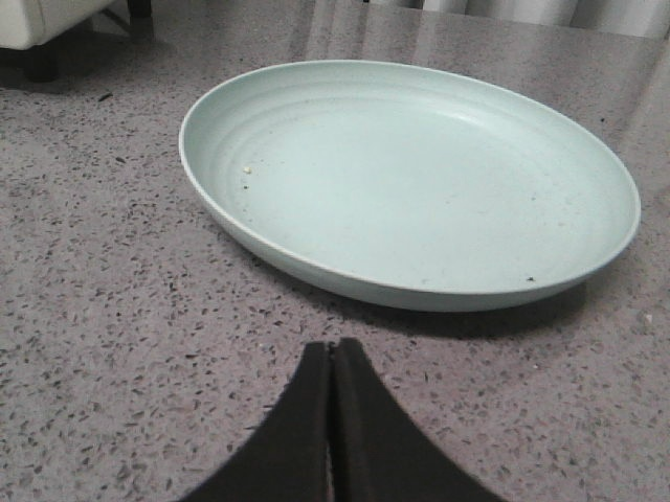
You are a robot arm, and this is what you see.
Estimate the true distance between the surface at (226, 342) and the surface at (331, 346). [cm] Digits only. 7.1
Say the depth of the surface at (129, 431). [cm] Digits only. 14.3
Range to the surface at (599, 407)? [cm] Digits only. 16.5
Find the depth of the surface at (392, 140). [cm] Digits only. 28.8
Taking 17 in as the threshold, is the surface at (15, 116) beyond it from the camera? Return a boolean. false
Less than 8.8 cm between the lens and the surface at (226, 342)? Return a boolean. false
